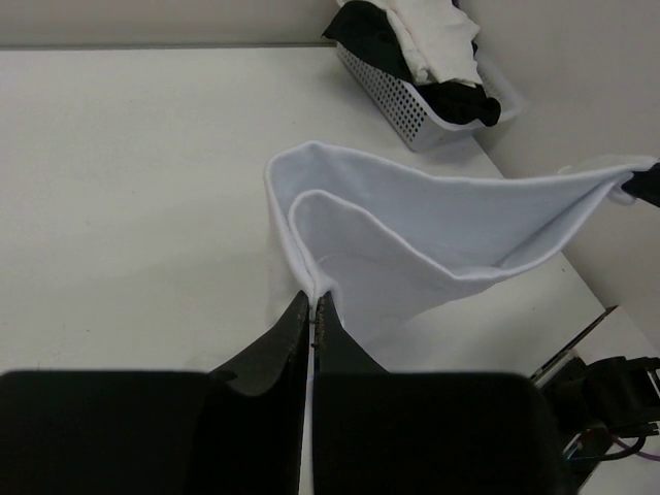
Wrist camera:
Prompt: So which is further, the spot at pixel (171, 33) or the spot at pixel (78, 75)?
Response: spot at pixel (171, 33)

Prompt: Is the spot at pixel (330, 110) or the spot at pixel (477, 336) the nearer one?
Response: spot at pixel (477, 336)

Prompt: Quick one: depth of the spot at pixel (527, 65) (mm)? Digits only.
Response: 749

Prompt: what's the real distance the spot at pixel (527, 65) to the spot at pixel (202, 355)
(in mm) Digits only.
Response: 752

Prompt: Guess how far the spot at pixel (585, 21) is from the lens. (in mm) Digits only.
Response: 659

Prompt: the depth at the spot at pixel (202, 355) (mm)? Digits only.
Response: 428

